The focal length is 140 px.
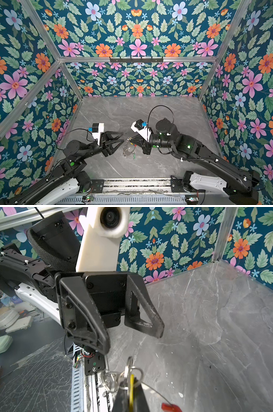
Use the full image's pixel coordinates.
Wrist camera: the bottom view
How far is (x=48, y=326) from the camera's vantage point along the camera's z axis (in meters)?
0.61

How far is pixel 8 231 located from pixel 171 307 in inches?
26.77

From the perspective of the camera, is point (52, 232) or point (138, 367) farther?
point (138, 367)

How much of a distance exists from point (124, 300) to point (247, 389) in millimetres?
420

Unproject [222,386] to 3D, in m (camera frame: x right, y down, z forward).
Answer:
(0.236, 0.198, 0.386)

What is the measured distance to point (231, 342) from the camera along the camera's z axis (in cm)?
46.2

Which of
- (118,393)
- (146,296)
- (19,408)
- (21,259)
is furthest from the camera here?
(19,408)

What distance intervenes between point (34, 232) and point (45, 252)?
0.02 m

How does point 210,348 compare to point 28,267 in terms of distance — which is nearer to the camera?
point 28,267

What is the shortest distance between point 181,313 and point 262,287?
366 millimetres

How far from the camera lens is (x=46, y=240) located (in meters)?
0.18

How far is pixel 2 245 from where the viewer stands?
486mm

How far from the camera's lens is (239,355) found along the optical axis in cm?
43.4

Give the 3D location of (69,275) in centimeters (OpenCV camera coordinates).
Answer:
(-6.9, -3.3, 13.7)

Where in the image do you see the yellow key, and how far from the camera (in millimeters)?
(131, 390), 75 millimeters

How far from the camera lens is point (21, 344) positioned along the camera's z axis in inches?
22.11

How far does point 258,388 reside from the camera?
37.3cm

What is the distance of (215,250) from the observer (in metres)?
0.80
